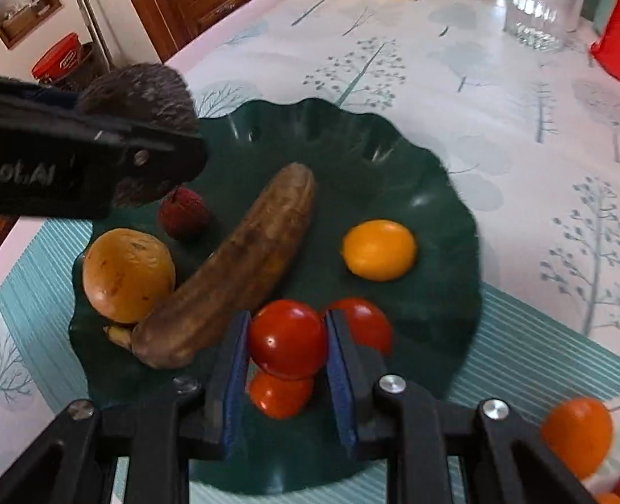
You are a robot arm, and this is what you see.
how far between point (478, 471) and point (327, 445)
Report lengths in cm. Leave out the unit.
9.4
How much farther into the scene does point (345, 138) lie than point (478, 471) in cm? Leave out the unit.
15.8
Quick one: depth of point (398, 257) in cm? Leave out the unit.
16.7
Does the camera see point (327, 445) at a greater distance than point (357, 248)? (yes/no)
no
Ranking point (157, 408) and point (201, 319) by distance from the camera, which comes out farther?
point (201, 319)
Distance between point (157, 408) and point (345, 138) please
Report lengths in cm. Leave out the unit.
19.4
